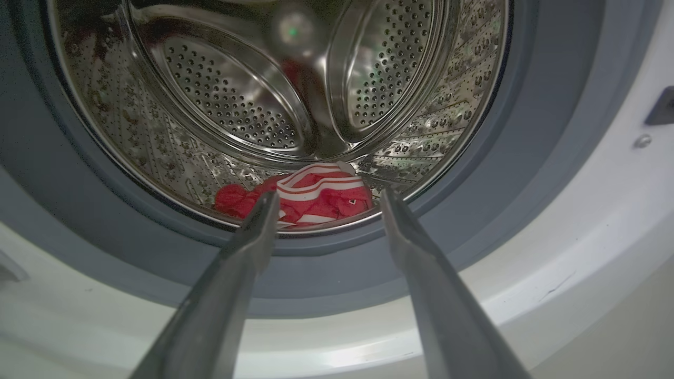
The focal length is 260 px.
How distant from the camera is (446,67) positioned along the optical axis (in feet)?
1.459

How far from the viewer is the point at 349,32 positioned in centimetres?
45.0

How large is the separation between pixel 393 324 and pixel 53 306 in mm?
290

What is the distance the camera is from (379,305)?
0.775 feet

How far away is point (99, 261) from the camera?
0.554 feet

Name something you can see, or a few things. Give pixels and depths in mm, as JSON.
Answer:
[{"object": "perforated steel drum", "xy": [232, 100], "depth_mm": 511}, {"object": "clothes", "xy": [321, 191], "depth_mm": 371}]

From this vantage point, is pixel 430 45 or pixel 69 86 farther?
pixel 430 45

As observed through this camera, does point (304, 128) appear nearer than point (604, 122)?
No

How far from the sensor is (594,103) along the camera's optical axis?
0.126m

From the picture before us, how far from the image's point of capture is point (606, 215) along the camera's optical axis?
0.587 ft

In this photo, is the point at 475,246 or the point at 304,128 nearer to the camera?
the point at 475,246

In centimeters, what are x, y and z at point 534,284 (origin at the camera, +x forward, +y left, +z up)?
(21.8, -17.2, -8.8)

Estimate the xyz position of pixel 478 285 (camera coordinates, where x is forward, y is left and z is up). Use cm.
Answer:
(22.7, -12.8, -9.1)

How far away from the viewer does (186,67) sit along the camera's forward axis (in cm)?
46.7

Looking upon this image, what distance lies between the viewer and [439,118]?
452 millimetres

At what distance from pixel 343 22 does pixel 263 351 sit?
489 mm

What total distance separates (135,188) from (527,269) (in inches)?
13.54

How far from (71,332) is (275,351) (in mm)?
176
